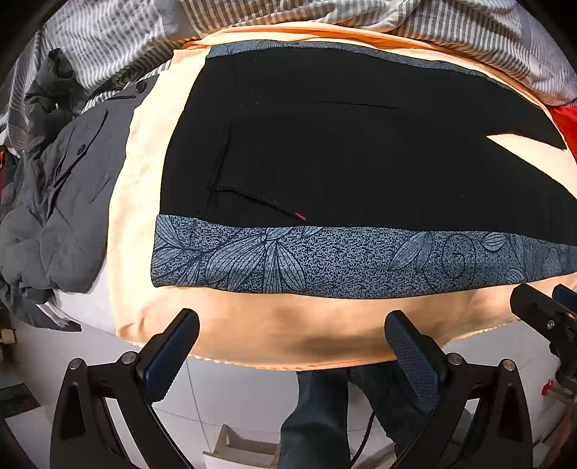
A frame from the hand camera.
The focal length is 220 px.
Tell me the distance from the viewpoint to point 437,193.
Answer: 18.0 cm
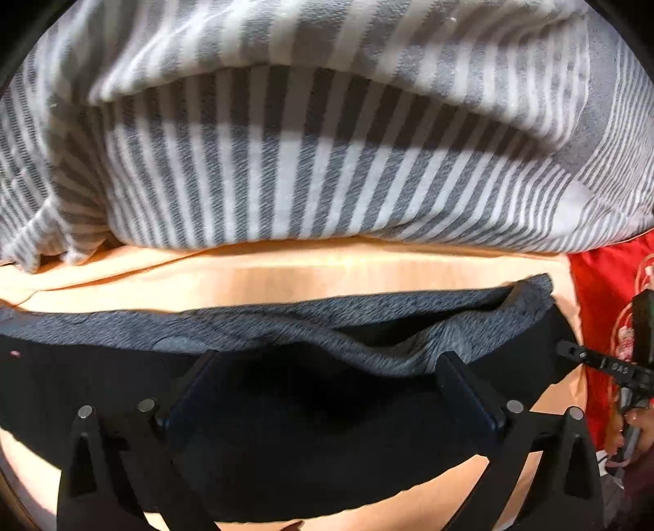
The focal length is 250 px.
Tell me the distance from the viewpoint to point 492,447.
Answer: 5.3 cm
